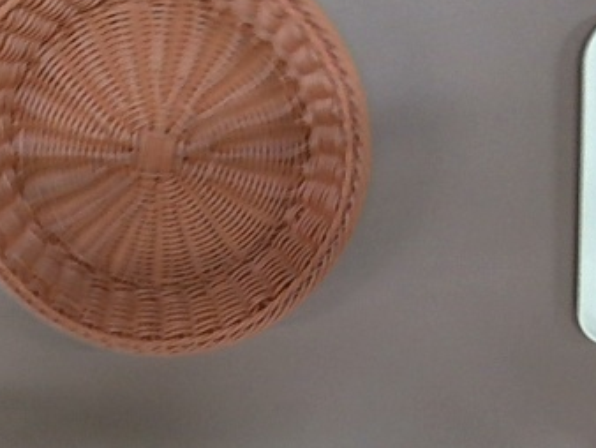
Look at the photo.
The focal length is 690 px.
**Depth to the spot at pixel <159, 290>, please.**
Roughly 53.2 cm from the viewpoint.

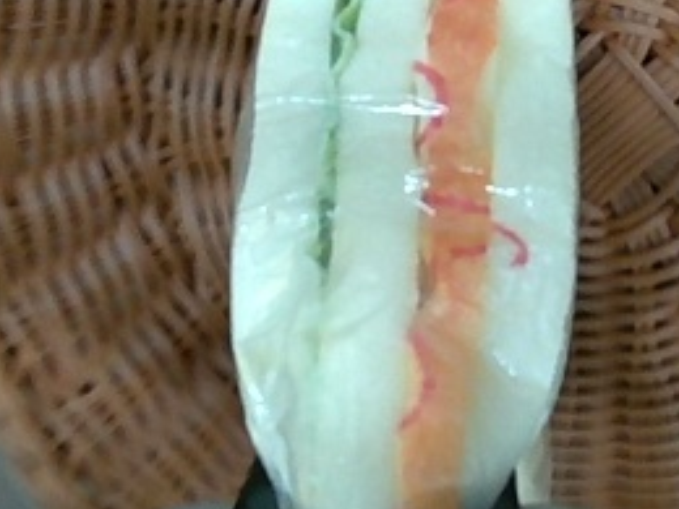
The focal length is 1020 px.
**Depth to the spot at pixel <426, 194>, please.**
Roughly 14.2 cm from the viewpoint.

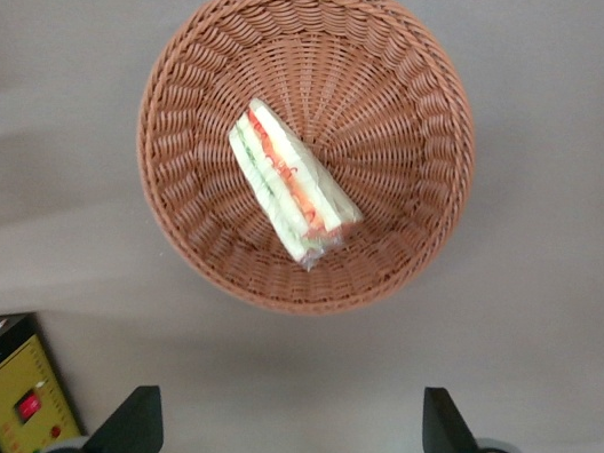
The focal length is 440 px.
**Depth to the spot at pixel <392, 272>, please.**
Roughly 42.3 cm from the viewpoint.

